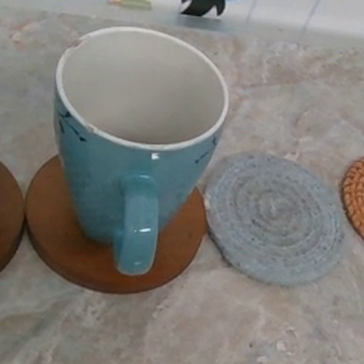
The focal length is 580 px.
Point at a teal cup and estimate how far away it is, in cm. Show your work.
Location: (139, 118)
Opposite edges: (77, 217), (174, 37)
Span in pixels = √((174 - 77)² + (217 - 37)²) = 204 px
Actual span ≈ 11.0 cm
Distance = focal length × actual span / span in pixels = 580 × 11.0 / 204 = 31.3 cm
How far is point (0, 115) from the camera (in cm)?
38.3
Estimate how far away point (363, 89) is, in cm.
52.1
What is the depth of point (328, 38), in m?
0.559
